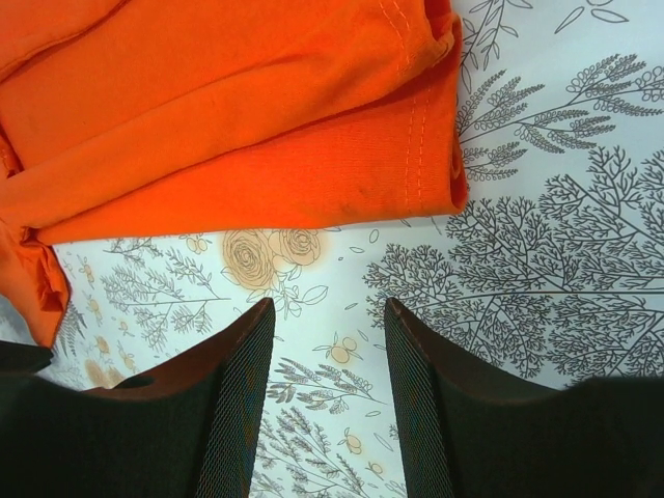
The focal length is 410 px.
Seen from the wrist camera, the orange cloth at (158, 87) is offset from the fingertips by 9.8 centimetres to the left.
Ignoring sideways offset, the orange cloth at (158, 87) is ahead of the fingertips along the approach axis by 13.9 centimetres.
